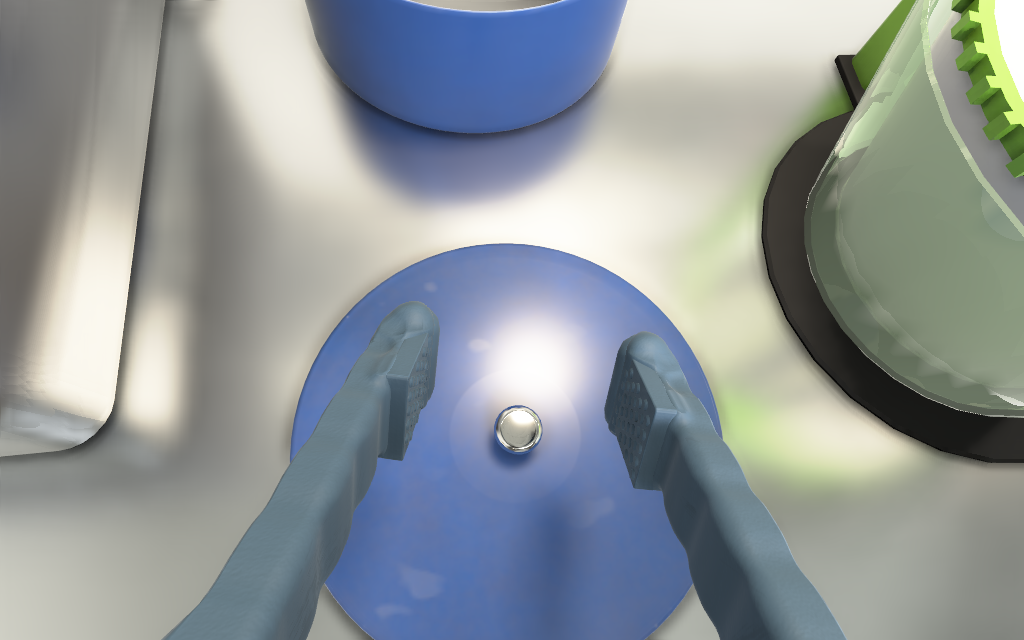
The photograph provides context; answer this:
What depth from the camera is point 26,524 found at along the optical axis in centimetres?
24.1

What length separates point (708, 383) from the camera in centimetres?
27.7

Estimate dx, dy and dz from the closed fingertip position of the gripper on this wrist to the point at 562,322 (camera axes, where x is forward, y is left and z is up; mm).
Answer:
(103, -21, 13)

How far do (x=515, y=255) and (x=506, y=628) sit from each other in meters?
0.17

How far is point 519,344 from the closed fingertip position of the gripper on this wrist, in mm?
96

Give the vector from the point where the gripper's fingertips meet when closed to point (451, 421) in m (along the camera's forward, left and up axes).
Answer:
(0.080, 0.031, -0.031)

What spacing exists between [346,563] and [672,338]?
181 millimetres

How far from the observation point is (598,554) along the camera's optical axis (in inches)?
9.54

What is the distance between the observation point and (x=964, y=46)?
208mm

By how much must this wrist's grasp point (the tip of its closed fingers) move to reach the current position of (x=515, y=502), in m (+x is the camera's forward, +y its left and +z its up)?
(0.070, 0.002, -0.065)

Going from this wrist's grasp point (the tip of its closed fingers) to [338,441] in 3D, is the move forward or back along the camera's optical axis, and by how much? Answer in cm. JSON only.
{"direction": "back", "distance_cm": 6.2}

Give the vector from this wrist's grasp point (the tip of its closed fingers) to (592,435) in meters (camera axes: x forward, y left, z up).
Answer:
(0.084, -0.033, -0.039)

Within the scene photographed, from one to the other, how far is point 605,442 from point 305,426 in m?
0.14

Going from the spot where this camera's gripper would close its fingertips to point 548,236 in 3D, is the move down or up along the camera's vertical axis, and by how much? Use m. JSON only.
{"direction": "up", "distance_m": 0.061}

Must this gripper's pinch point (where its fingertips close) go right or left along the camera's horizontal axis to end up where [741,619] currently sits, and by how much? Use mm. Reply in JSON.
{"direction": "right", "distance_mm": 36}

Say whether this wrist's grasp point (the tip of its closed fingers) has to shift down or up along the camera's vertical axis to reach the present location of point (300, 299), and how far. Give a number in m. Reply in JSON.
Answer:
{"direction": "up", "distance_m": 0.025}

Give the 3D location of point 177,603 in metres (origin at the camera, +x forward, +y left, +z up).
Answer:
(0.236, 0.140, -0.119)

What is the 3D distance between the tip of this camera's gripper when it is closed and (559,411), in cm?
9.2

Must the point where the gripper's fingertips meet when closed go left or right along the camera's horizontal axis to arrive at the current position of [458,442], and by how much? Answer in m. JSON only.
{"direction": "left", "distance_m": 0.028}

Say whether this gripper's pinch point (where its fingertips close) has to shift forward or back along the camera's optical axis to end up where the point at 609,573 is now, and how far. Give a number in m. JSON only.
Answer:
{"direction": "forward", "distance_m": 0.064}
